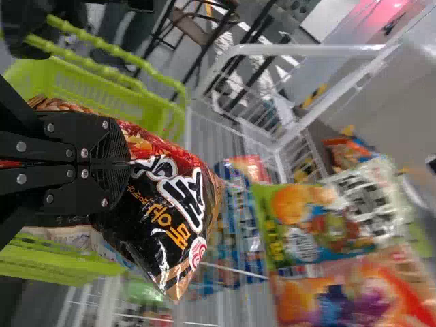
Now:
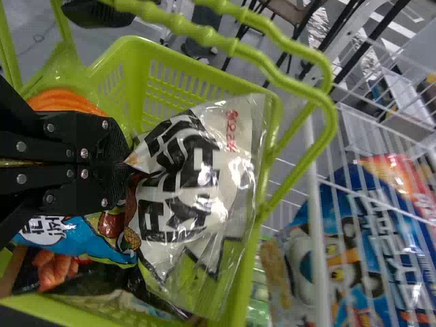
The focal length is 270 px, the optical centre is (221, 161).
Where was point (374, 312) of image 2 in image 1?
[232, 258]
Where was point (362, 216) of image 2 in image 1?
[227, 197]
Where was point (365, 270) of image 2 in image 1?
[227, 233]
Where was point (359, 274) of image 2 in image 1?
[223, 236]
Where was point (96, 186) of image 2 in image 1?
on the gripper
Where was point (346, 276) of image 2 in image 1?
[216, 240]
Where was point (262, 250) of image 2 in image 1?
hidden
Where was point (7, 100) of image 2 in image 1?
on the gripper
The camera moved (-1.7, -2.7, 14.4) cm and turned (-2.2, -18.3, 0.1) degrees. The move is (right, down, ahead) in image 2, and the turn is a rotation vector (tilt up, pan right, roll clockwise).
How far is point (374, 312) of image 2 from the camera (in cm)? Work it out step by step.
Match in image 1: (232, 258)
Lens distortion: small
With the camera's turn undone = (232, 258) rotated by (2.2, 18.3, -0.1) degrees = (322, 252)
Disparity in y = 252 - 312 = -60 px
Pixels from centre = 252 - 161 = 91 px
Depth = (focal length * move down - pixels from centre * move ahead) / disparity = (270 * (-2.7) - 91 * 14.4) / (-60) = (-729 - 1310.4) / (-60) = -2039.4 / (-60) = 34.0 cm
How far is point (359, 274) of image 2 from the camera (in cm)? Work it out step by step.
Match in image 1: (223, 236)
Lens distortion: small
With the camera's turn undone = (223, 236) rotated by (2.2, 18.3, -0.1) degrees = (312, 229)
Disparity in x = 312 - 359 = -47 px
Pixels from centre = 312 - 221 = 91 px
Depth = (focal length * move right - pixels from centre * move ahead) / disparity = (270 * (-1.7) - 91 * 14.4) / (-47) = (-459 - 1310.4) / (-47) = -1769.4 / (-47) = 37.6 cm
